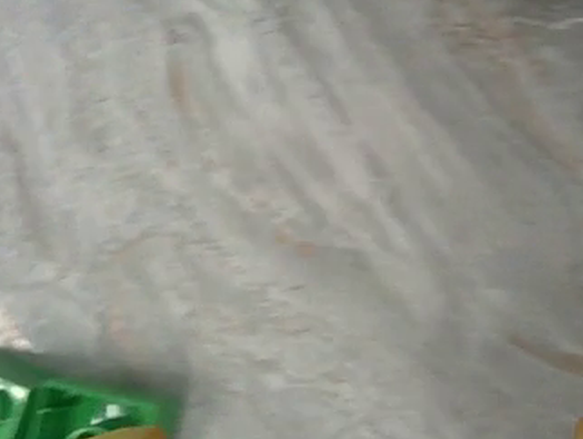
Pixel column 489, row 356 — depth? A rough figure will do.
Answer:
About 194 mm
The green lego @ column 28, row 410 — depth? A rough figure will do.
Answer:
About 190 mm
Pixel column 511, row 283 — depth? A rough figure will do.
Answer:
About 196 mm
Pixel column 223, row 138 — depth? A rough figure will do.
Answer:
About 219 mm
